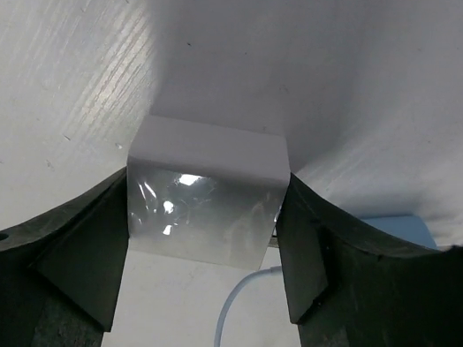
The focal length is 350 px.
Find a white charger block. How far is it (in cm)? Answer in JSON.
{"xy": [208, 184], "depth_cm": 11.8}
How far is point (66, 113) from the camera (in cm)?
14.2
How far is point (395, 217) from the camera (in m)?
0.15
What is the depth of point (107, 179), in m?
0.13
